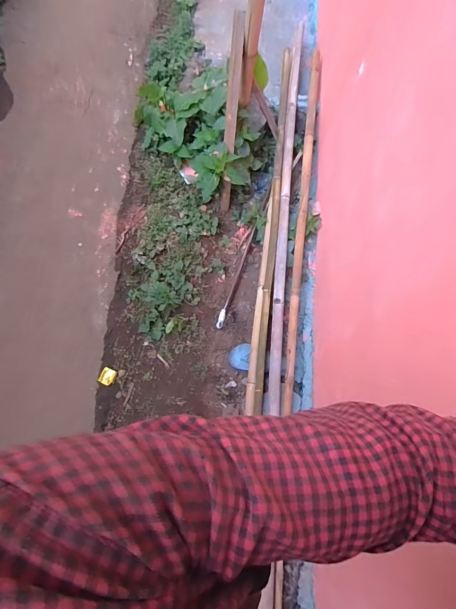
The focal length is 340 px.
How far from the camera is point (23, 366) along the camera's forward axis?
137.7 centimetres

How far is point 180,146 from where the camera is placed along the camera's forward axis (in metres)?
1.61

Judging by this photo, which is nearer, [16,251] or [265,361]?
[265,361]

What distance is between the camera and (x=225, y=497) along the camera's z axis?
16.0cm

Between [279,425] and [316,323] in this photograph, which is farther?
[316,323]

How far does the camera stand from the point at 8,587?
0.357 ft

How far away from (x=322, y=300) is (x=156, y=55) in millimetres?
1685

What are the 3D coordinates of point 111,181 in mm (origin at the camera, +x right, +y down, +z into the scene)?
(-570, -599, 1637)

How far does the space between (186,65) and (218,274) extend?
4.044ft

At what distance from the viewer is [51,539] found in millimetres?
121

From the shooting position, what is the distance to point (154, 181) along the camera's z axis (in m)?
1.64

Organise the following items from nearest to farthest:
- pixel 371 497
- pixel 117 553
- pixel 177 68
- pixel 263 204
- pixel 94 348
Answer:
pixel 117 553
pixel 371 497
pixel 94 348
pixel 263 204
pixel 177 68

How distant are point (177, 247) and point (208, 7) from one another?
1.55m

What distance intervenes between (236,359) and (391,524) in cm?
120.2

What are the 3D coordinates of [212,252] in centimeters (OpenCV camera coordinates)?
(-7.2, -24.1, 154.9)

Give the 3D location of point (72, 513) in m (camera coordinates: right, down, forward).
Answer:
(-0.058, 0.078, 0.126)

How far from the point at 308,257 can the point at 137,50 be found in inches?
63.02

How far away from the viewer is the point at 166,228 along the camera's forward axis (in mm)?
1554

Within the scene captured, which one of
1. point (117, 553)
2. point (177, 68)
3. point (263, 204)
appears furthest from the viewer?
point (177, 68)

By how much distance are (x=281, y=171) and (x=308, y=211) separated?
8.65 inches

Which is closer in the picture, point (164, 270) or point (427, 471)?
point (427, 471)

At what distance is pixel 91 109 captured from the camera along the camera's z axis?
176.7 centimetres

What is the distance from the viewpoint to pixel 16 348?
54.38 inches
